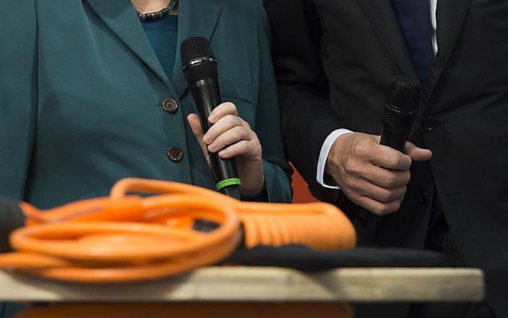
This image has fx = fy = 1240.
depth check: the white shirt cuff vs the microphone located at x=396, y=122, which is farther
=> The white shirt cuff.
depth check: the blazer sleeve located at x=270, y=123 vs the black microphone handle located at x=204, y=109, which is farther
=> The blazer sleeve.
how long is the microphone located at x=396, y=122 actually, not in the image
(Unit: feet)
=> 0.8ft.
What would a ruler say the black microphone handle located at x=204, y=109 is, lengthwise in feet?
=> 0.5ft.
